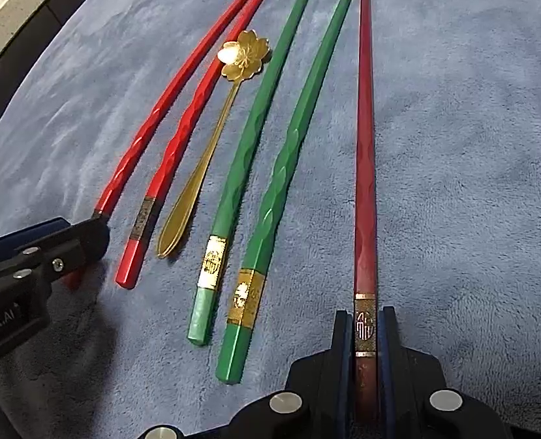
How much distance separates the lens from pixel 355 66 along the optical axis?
0.174 metres

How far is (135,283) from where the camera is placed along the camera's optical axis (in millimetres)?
165

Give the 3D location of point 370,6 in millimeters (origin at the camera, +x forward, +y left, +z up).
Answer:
(192, -49, 116)

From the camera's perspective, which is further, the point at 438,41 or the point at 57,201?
the point at 57,201

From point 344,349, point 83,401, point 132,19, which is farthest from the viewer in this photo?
point 132,19

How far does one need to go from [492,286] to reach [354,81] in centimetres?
10.7

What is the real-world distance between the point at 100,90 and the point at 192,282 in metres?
0.169

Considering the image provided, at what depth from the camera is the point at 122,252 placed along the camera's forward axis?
177 millimetres

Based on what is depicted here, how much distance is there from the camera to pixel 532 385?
0.306 feet

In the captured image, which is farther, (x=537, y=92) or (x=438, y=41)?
(x=438, y=41)

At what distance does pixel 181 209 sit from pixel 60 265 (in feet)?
0.188

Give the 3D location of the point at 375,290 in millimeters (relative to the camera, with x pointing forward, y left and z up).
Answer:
(126, -33, -23)

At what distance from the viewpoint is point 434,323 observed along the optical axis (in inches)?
4.50

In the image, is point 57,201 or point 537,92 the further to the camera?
point 57,201

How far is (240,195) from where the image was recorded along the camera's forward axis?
16.3 cm

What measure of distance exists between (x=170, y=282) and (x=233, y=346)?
0.042 metres

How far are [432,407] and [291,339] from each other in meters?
0.069

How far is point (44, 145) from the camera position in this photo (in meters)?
0.251

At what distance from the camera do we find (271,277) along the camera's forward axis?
0.468ft

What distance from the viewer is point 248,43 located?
18.9 centimetres

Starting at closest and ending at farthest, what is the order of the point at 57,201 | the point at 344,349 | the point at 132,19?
the point at 344,349, the point at 57,201, the point at 132,19

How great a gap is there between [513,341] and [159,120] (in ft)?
0.622

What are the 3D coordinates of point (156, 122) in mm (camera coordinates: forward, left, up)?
(204, 62, 50)
